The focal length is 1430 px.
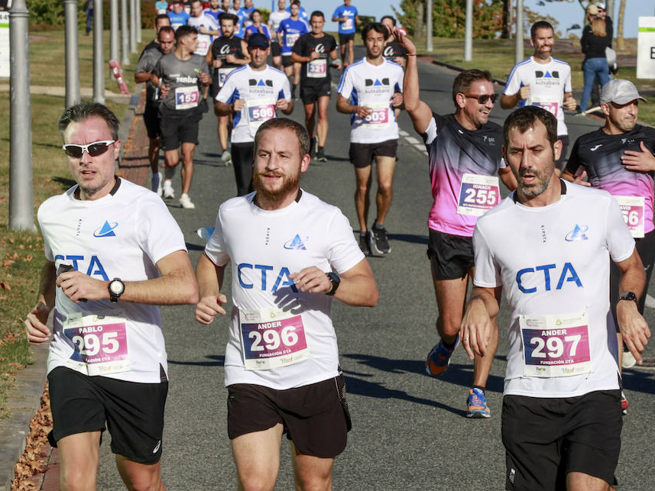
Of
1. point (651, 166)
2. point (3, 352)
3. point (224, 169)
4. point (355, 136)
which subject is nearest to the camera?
point (651, 166)

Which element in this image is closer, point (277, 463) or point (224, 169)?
point (277, 463)

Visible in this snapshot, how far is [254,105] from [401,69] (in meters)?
1.71

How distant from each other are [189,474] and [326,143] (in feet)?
57.2

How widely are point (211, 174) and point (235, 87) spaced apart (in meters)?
5.66

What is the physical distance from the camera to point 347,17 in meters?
41.6

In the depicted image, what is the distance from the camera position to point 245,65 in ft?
51.8

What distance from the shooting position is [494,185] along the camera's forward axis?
30.8ft

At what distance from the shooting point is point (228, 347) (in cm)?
584

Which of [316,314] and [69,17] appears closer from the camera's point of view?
[316,314]

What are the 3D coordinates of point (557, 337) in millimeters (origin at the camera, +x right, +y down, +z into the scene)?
(887, 357, 5485)

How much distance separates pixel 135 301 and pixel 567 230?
5.50ft

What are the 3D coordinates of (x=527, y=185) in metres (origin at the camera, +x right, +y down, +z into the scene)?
(0.78, -0.24, 5.56)

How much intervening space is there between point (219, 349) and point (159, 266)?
5.21m

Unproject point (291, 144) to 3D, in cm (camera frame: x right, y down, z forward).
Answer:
(-14, -40, 564)

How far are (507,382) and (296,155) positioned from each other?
1.23 meters

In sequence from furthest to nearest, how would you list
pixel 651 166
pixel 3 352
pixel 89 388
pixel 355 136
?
pixel 355 136, pixel 3 352, pixel 651 166, pixel 89 388

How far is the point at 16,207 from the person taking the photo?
607 inches

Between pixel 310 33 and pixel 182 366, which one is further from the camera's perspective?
pixel 310 33

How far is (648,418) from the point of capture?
345 inches

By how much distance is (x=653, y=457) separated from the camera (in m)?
7.88

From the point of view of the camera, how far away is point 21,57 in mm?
15588

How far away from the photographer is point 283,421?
5746mm
